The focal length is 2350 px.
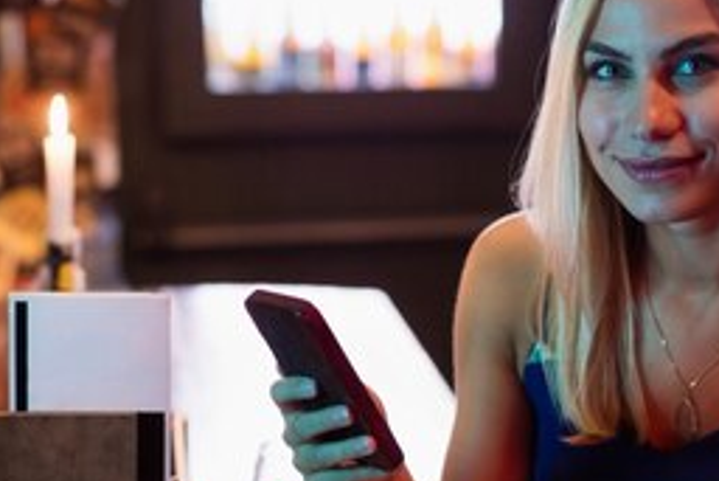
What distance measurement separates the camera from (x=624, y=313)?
7.73ft

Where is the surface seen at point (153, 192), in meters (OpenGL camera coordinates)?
(-0.45, 0.11, -5.17)

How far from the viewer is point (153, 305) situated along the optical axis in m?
2.13

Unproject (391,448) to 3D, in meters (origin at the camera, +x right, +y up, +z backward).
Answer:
(0.03, -0.18, -2.00)

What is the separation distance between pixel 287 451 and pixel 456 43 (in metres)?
3.25

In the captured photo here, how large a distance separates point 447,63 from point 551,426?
2.94 meters

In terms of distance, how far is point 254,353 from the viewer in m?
3.53

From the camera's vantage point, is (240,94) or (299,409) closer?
(299,409)

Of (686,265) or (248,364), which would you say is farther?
(248,364)

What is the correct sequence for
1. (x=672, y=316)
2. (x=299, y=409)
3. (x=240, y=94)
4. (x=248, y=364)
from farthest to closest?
1. (x=240, y=94)
2. (x=248, y=364)
3. (x=672, y=316)
4. (x=299, y=409)

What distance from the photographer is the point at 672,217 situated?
2229 mm

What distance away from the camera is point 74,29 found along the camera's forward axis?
17.7 ft

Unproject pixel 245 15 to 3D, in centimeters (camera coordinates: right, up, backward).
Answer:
(-25, 49, -514)

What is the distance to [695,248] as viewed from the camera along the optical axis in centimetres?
234

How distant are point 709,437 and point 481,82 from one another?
9.89 feet

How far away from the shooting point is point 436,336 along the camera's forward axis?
533 cm

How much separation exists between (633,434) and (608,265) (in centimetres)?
17

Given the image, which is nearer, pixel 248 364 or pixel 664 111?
pixel 664 111

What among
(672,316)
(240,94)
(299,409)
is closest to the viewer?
(299,409)

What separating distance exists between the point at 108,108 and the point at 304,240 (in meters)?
2.17

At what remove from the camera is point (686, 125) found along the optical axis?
220 cm

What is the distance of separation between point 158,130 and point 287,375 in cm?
319

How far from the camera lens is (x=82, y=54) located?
5.45m
